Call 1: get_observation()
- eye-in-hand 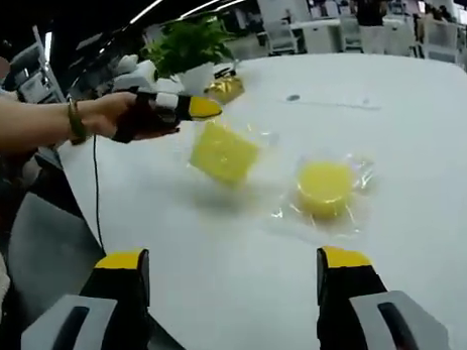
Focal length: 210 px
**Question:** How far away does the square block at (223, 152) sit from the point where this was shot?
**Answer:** Roughly 0.321 meters.

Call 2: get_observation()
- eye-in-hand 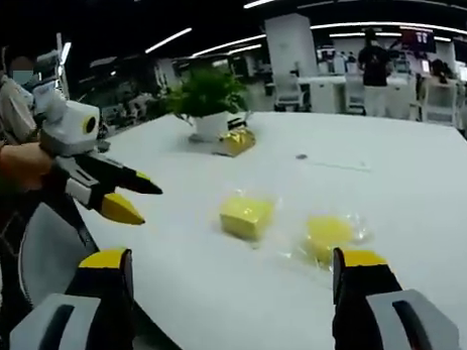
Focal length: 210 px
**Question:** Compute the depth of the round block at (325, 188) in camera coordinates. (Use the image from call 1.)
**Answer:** Roughly 0.256 meters.

